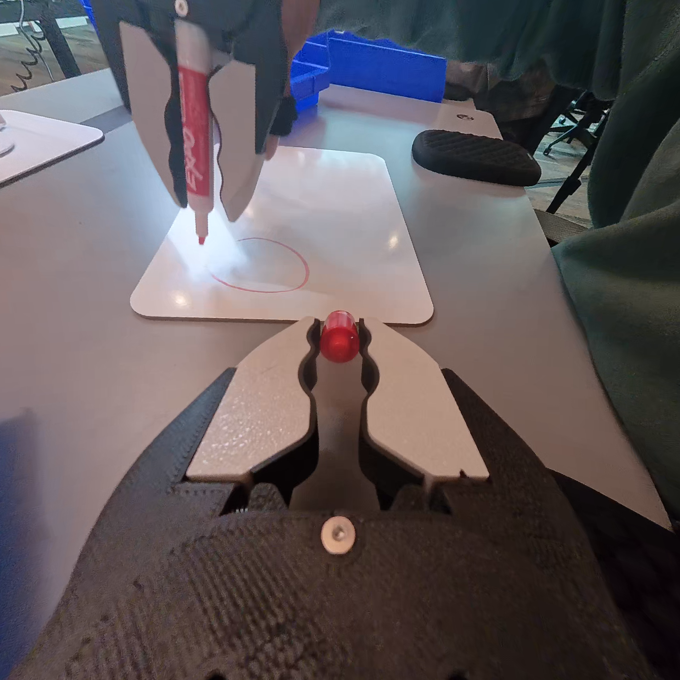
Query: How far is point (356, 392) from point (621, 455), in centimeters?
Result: Around 16.6 cm.
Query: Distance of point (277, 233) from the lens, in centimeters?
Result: I'd estimate 27.5 cm.
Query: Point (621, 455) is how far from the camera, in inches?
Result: Its depth is about 6.9 in.
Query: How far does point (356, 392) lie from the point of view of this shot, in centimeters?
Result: Around 18.2 cm.
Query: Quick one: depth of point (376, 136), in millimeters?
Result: The camera is 465 mm from point (376, 136).
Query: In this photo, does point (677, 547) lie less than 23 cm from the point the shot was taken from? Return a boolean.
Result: True
